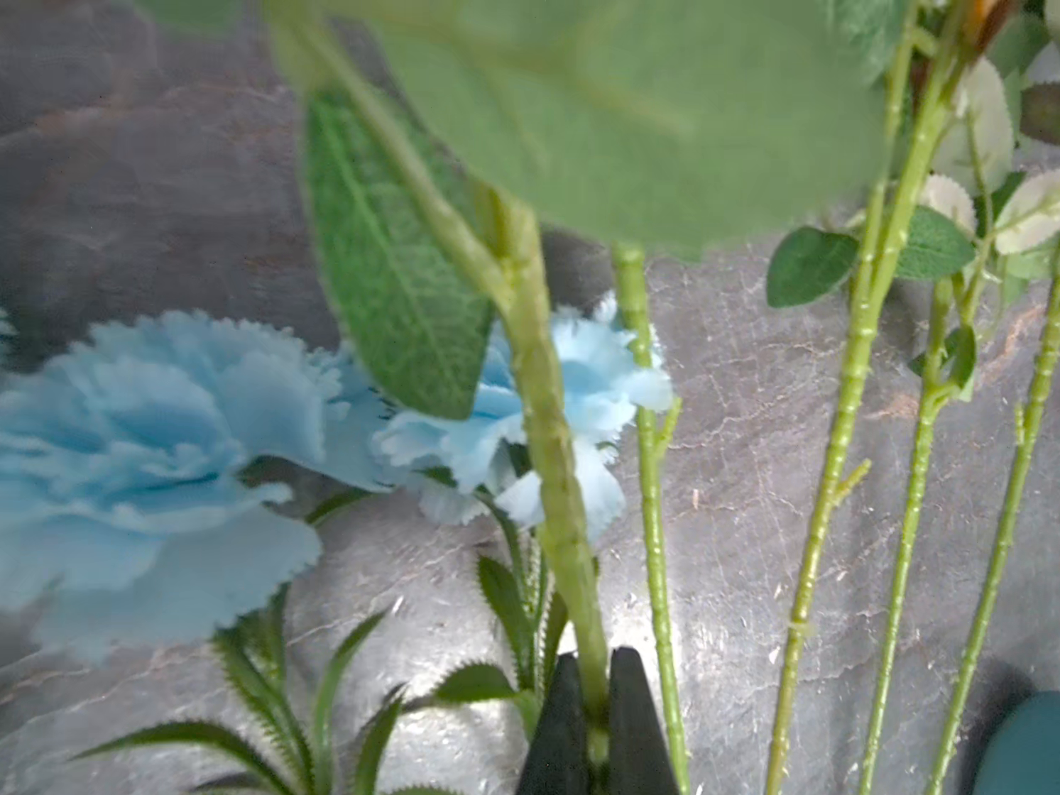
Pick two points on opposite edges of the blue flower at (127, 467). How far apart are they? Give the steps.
Actual size: about 4.3 cm
Edge pixels: (127, 326), (127, 643)
Size in the image = 643 - 326 = 317 px
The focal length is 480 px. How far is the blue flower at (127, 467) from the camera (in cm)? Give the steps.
Depth = focal length * actual size / size in the image = 480 * 4.3 / 317 = 6.5 cm
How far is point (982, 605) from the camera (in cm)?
22.9
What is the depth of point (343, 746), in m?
0.129
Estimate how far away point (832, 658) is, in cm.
20.0
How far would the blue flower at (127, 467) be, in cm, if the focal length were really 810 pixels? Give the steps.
Depth = focal length * actual size / size in the image = 810 * 4.3 / 317 = 11.0 cm
